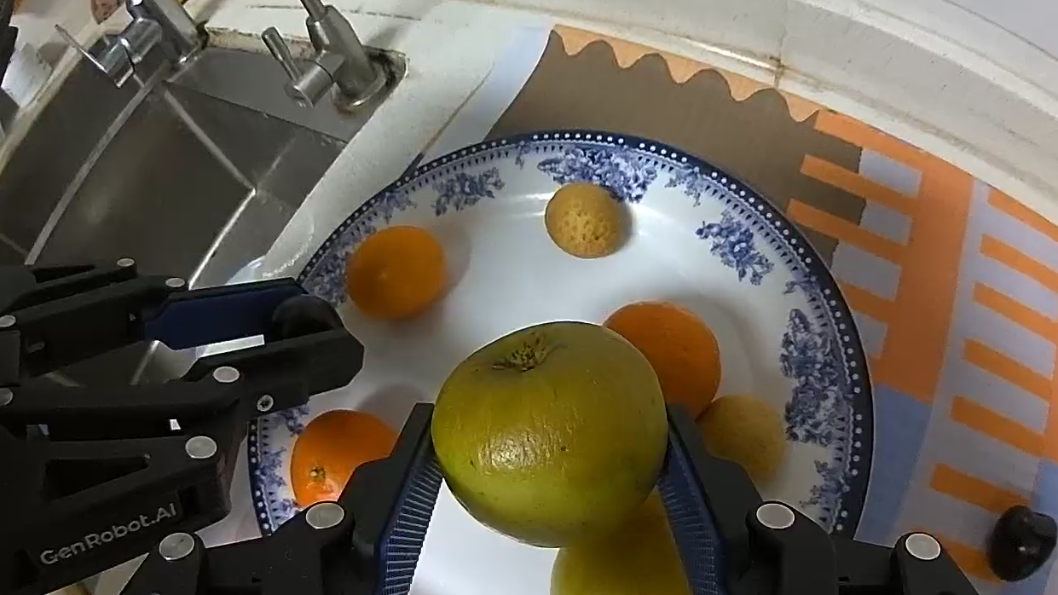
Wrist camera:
> Does the green fruit @ (550, 434) span more than 2.8 cm in width? Write 1 for yes and 0 for no.
1
> If someone dragged the orange @ (669, 353) to the green fruit @ (550, 434), would that drag bring the object closer to the camera or farther from it?
closer
